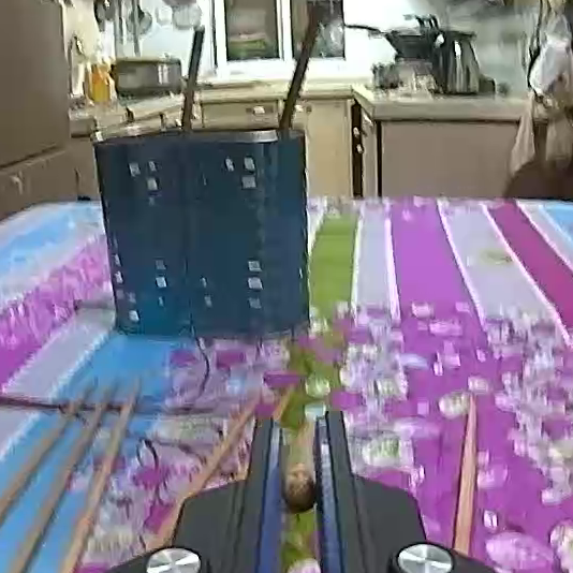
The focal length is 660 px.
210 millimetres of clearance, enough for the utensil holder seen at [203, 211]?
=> yep
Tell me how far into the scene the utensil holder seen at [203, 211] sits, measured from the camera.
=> Estimated at 43.5 centimetres.
